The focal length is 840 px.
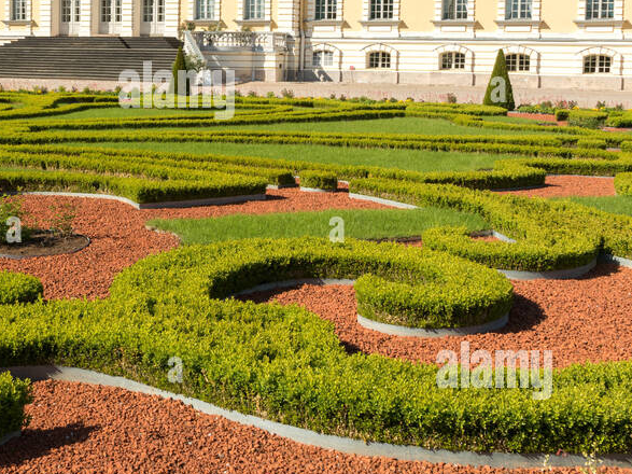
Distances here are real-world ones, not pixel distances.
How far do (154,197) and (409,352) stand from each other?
14.9ft

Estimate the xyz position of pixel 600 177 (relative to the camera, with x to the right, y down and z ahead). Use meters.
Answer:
(3.89, -0.88, 12.44)

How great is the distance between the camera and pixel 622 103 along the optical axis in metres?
26.3

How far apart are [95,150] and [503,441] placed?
906cm

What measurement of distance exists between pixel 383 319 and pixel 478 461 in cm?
173

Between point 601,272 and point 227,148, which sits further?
point 227,148

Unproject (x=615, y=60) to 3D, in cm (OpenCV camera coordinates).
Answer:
(1121, -678, 3351)

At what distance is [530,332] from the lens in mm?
6003

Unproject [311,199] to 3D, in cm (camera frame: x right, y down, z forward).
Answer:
(-6, -44, 998)

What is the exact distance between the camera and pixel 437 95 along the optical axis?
94.8 ft

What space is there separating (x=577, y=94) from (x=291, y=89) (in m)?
9.61

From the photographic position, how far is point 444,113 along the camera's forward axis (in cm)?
2088

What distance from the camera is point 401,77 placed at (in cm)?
3519

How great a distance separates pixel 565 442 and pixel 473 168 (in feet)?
26.1

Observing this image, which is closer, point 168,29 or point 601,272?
point 601,272

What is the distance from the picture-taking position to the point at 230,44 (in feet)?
114

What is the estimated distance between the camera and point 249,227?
8.02 m

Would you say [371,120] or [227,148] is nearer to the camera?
[227,148]

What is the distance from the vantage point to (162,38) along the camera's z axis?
3623 centimetres

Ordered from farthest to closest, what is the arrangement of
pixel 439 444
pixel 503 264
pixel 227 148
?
pixel 227 148 → pixel 503 264 → pixel 439 444

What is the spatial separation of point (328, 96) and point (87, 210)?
64.8 feet

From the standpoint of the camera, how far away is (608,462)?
4.24m

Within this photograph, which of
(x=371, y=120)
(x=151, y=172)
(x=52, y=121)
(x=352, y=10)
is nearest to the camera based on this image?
(x=151, y=172)
